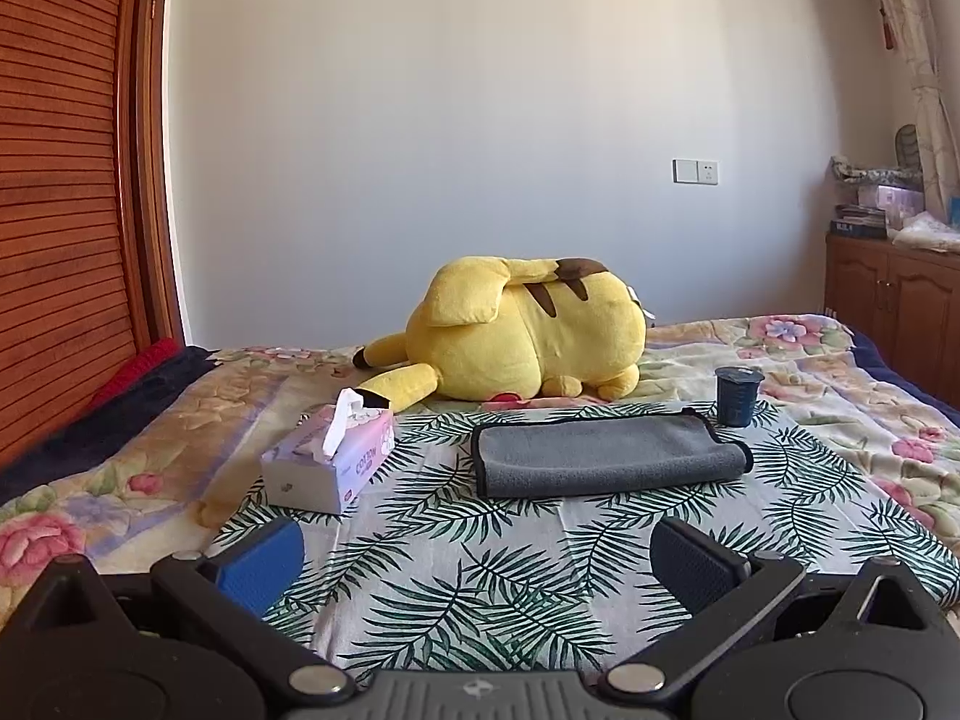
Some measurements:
Prompt: With the photo rotated by two full turns, is the yellow plush toy seen at (520, 338) to the left or right of the dark blue cup seen at (737, 396)?
Response: left

Prompt: Interpolating halfway from the yellow plush toy seen at (520, 338) toward the dark blue cup seen at (737, 396), is the new point to the right or left of where you started?
Response: right

